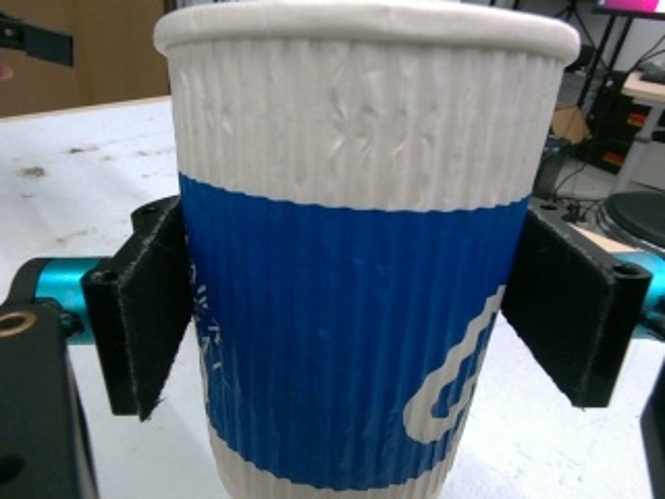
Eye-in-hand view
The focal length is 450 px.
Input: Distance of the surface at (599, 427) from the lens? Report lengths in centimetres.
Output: Maybe 25.2 centimeters.
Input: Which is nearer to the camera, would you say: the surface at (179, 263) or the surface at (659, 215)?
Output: The surface at (179, 263), I think.
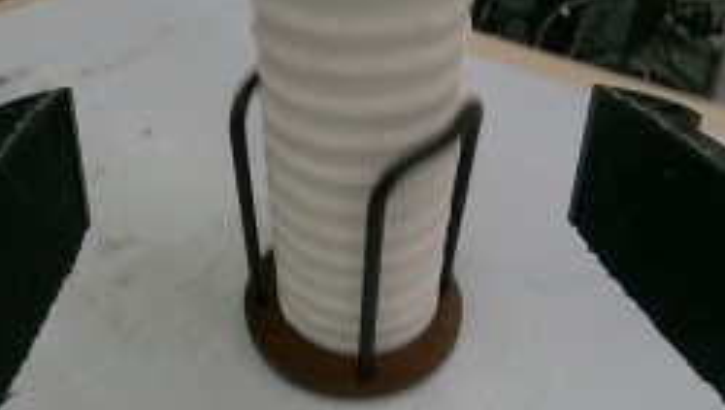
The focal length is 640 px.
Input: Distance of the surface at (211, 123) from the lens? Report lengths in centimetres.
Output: Maybe 45.3 centimeters.
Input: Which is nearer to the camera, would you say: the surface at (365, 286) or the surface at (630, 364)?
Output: The surface at (365, 286), I think.
